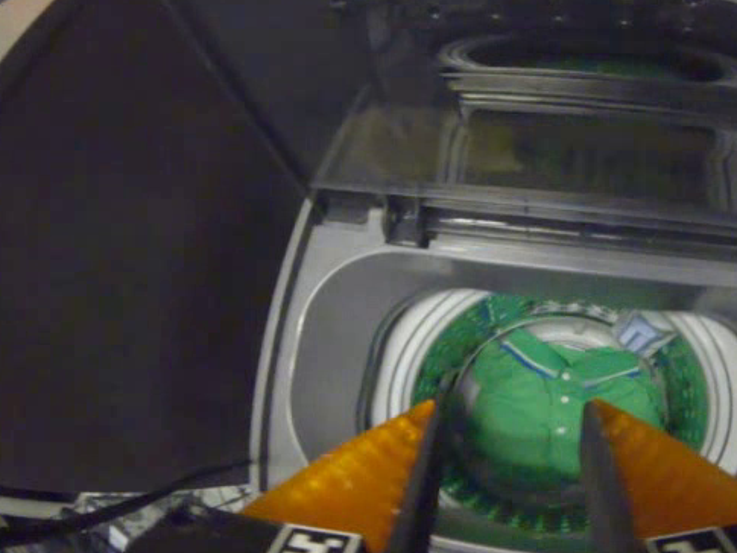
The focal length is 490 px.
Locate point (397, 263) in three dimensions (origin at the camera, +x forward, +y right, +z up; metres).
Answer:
(0.287, 0.017, 0.009)

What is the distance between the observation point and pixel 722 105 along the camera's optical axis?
0.128 metres

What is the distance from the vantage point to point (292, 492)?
3.99 inches

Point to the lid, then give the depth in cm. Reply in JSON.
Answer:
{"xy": [604, 44], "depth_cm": 12.7}

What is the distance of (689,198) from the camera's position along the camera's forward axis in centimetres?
18.8

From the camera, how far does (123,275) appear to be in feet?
0.884

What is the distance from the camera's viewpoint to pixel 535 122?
18.0 centimetres

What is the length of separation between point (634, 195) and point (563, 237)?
0.157 ft

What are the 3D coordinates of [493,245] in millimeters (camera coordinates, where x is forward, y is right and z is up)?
(253, 66, 19)

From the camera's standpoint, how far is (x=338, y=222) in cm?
31.8

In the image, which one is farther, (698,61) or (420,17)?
(420,17)

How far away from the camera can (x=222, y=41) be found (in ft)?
0.670

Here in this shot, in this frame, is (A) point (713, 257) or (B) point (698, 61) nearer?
(B) point (698, 61)

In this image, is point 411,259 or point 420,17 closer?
point 420,17

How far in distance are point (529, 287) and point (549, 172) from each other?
81 millimetres

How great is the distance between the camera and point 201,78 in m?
0.285

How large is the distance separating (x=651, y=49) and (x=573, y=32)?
27 millimetres

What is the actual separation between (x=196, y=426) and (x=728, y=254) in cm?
35.4

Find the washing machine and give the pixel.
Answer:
(330, 334)
